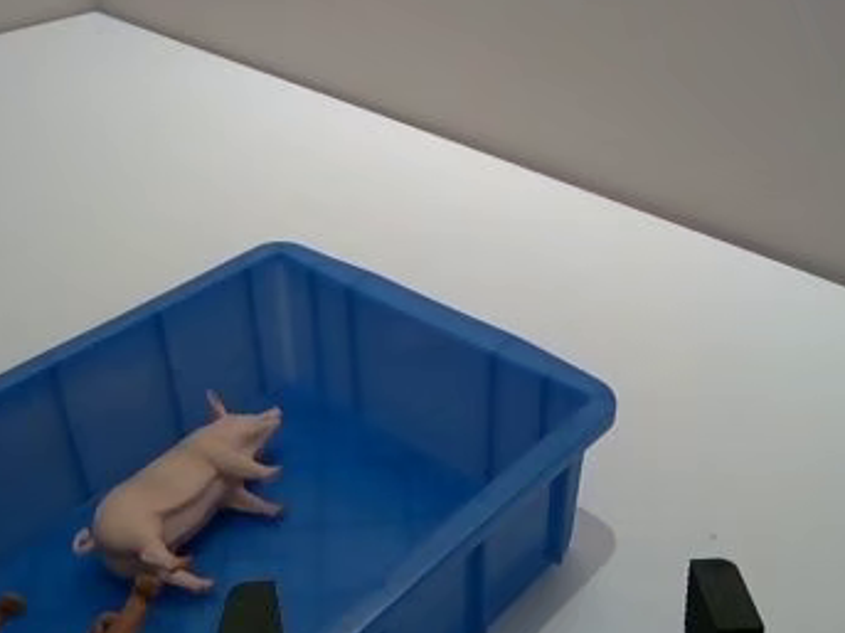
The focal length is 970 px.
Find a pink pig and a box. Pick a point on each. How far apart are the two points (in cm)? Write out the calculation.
Pink pig: pixel (151, 516), depth ~ 34.4 cm
Box: pixel (429, 447), depth ~ 40.9 cm
Difference across the image ~ 9.9 cm
Depth difference = 40.9 - 34.4 = 6.5 cm
Straight-line distance = sqrt(difference across the image**2 + depth difference**2) = sqrt(9.9**2 + 6.5**2) = 11.8 cm
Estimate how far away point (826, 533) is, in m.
0.384
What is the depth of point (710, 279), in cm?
53.7
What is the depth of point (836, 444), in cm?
42.7
